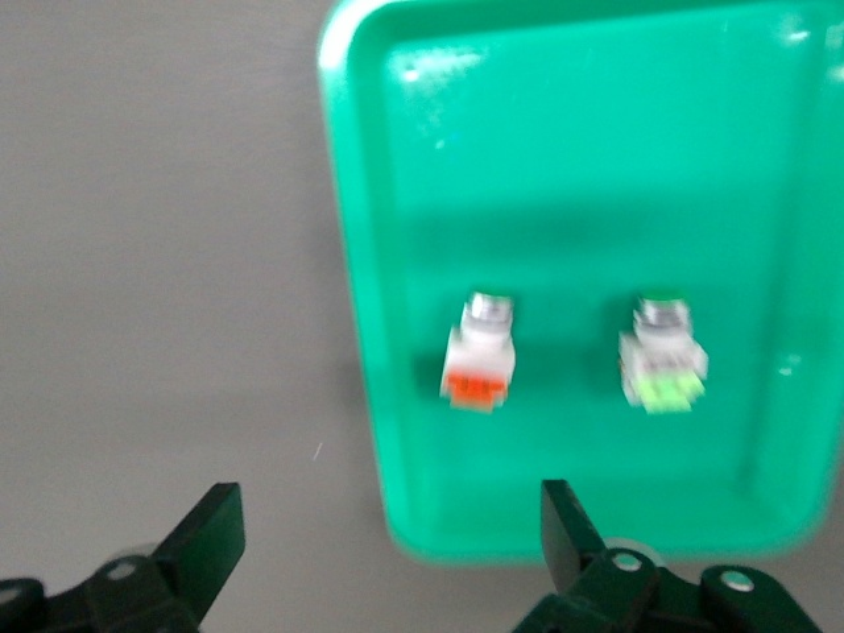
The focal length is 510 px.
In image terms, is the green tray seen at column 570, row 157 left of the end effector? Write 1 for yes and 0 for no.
0
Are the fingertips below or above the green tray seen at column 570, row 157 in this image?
below
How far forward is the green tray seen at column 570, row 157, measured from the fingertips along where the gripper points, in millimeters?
115
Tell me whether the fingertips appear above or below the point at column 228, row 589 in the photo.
above
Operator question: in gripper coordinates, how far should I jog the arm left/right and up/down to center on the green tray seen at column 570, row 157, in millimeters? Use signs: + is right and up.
[85, 139]
